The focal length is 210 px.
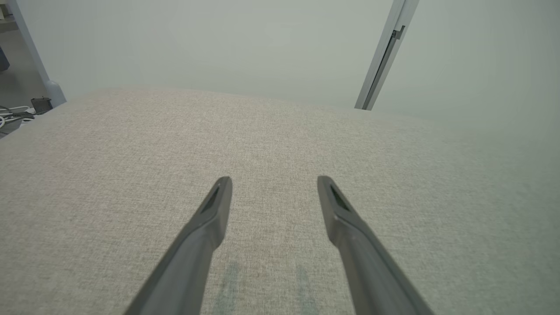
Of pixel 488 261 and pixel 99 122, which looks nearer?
pixel 488 261

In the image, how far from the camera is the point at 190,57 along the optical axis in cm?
60.4

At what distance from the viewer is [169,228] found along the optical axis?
0.529 feet

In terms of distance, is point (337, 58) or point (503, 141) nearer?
point (503, 141)

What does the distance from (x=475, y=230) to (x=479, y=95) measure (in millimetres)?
752

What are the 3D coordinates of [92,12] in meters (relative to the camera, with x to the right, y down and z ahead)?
(-0.484, -0.393, 0.518)

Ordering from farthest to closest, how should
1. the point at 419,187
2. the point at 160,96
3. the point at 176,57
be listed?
the point at 176,57 > the point at 160,96 > the point at 419,187

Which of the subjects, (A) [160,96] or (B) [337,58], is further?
(B) [337,58]

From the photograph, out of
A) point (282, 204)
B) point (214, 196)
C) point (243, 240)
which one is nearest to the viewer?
point (214, 196)

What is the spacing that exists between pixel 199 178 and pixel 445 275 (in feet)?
0.720

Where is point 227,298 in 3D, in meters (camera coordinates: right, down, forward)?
(-0.033, 0.083, 0.132)

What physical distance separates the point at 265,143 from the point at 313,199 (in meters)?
0.099

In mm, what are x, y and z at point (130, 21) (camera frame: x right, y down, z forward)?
(-392, -376, 539)

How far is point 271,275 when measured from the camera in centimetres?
14.5

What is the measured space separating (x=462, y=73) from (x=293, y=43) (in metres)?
0.538

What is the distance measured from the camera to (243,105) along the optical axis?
359 millimetres

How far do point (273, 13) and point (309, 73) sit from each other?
185mm

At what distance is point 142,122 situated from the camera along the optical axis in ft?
0.897

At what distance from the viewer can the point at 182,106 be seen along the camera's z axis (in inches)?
12.92

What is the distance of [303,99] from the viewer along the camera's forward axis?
2.279 ft

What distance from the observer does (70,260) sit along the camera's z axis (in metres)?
0.135

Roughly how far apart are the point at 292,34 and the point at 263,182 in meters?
0.527

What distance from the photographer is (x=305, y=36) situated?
1.911ft
